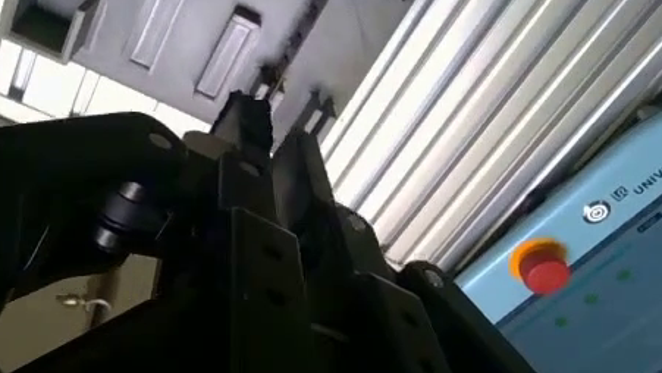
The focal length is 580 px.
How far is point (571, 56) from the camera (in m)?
0.353
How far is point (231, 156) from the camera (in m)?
0.119
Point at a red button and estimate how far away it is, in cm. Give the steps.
Pixel: (545, 272)
Edge pixels: (523, 281), (564, 261)
Size in pixels = sqrt((564 - 523)**2 + (281 - 261)**2) = 46 px
Physical size ~ 2.8 cm
Distance from the camera = focal length * physical size / size in pixels = 580 * 2.8 / 46 = 35.3 cm
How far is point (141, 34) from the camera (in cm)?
33.3
